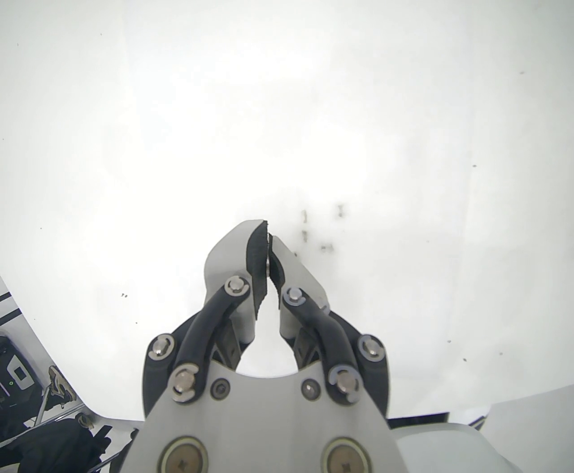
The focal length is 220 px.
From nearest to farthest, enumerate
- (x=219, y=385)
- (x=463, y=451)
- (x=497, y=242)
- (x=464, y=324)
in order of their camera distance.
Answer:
(x=219, y=385) < (x=497, y=242) < (x=464, y=324) < (x=463, y=451)

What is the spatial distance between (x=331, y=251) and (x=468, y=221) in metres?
0.090

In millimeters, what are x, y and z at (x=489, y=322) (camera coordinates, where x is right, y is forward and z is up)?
(167, 152, -64)

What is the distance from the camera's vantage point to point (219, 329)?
0.076 metres

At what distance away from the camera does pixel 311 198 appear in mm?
141

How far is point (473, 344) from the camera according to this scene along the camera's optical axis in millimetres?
159

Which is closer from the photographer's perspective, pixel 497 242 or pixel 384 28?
pixel 384 28

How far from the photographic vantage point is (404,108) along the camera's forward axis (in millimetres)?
119

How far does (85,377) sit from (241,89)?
36.4cm

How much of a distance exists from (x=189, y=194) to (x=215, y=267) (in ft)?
0.248

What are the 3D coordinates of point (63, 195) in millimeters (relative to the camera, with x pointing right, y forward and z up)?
(-173, 169, 37)

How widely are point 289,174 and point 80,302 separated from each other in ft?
0.788

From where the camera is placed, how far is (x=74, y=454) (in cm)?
101.4

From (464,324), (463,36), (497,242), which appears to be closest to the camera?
(463,36)

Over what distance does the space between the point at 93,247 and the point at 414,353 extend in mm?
285

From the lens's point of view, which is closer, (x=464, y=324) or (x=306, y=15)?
(x=306, y=15)

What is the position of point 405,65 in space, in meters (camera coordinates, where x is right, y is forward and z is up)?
(0.075, 0.112, 0.097)

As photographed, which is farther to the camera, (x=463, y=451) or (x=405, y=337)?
(x=463, y=451)

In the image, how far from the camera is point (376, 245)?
0.145 metres

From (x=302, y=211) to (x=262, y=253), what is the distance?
46mm

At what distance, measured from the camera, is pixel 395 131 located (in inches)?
4.84

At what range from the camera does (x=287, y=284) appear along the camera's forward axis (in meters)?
0.095

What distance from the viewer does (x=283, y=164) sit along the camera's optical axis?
0.138 metres
